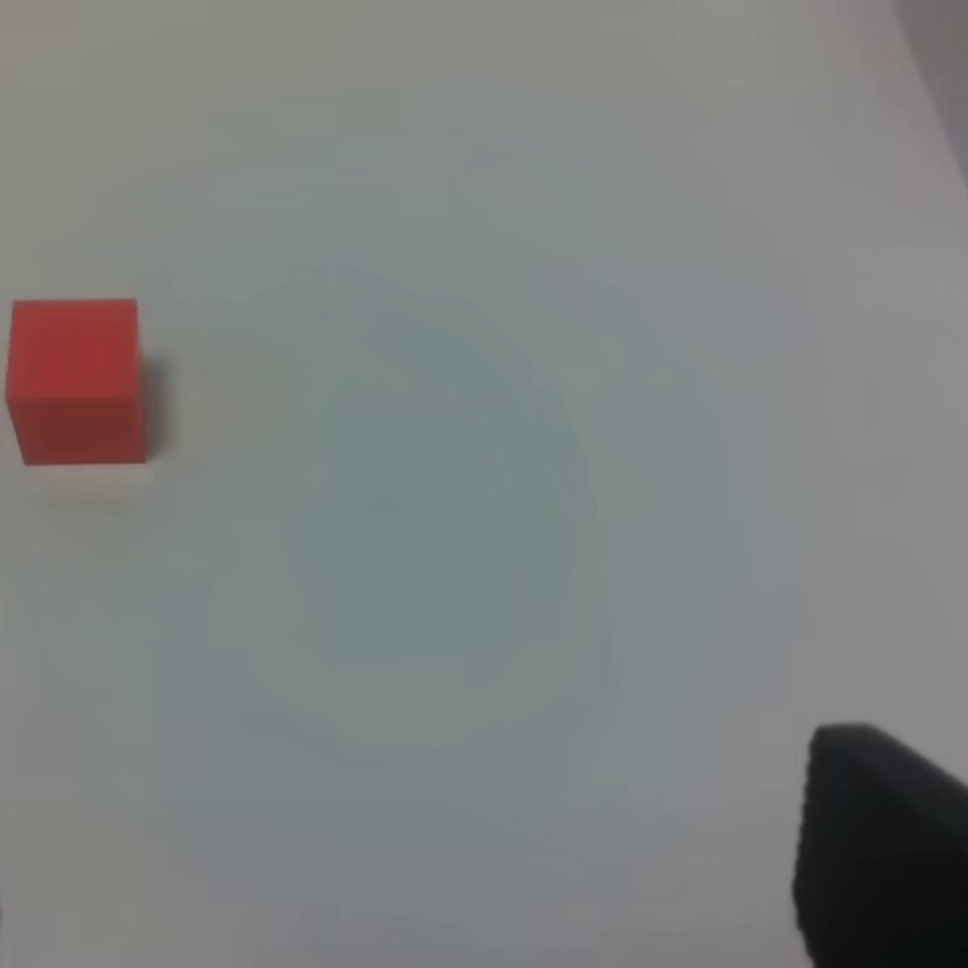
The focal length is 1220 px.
The gripper's remaining advance to be level with the red cube at (77, 351) is 28 cm.
Relative to the end effector, the red cube at (77, 351) falls on the left.
